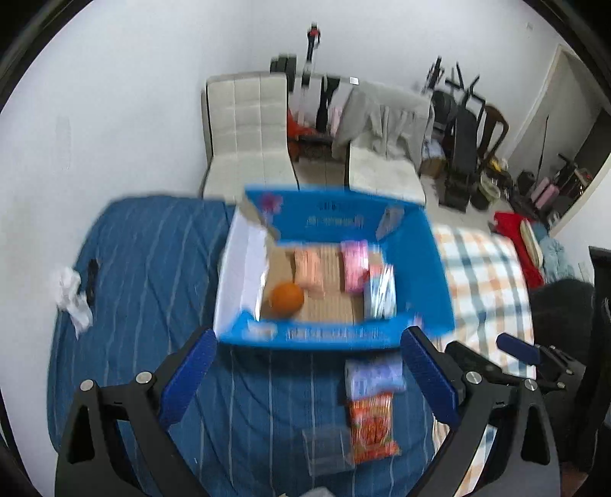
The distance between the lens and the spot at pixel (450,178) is 1.489 m.
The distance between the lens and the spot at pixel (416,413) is 0.287 m.
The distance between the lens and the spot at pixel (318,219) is 0.429 m.
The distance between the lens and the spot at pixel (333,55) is 1.265 m.
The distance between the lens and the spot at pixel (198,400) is 0.275 m.
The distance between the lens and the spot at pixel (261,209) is 0.404 m.
